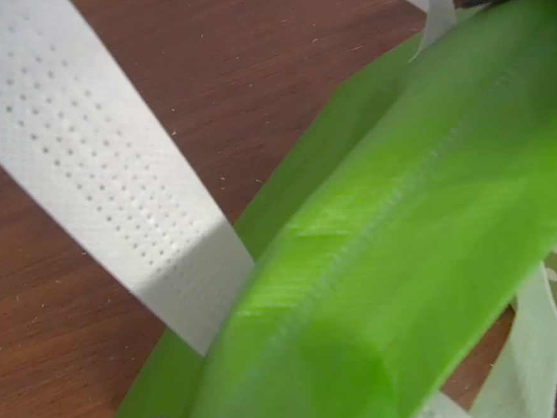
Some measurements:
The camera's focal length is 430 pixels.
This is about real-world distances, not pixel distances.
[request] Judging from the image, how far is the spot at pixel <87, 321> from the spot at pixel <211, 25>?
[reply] roughly 25.5 centimeters
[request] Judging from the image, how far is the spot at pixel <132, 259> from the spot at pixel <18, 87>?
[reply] roughly 3.9 centimeters
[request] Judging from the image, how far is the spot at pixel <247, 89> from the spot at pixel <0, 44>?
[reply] roughly 31.0 centimeters
